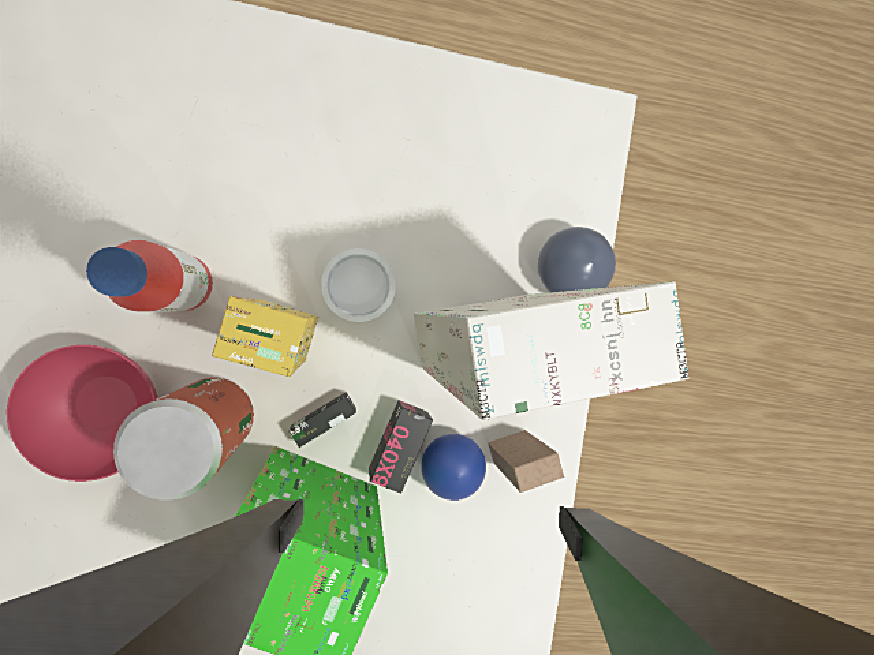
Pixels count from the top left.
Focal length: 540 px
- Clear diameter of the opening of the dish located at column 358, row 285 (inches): 2 inches
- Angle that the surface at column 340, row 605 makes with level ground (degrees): 0 degrees
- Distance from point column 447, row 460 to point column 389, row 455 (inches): 2 inches
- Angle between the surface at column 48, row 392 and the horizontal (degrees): 46 degrees
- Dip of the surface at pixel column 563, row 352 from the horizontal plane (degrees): 0 degrees
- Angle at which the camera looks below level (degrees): 81 degrees
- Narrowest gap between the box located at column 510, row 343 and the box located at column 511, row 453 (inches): 3 inches
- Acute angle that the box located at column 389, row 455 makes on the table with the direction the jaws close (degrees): 68 degrees
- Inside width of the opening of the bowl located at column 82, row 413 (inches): 4 inches
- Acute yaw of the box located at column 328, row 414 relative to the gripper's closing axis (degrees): 32 degrees
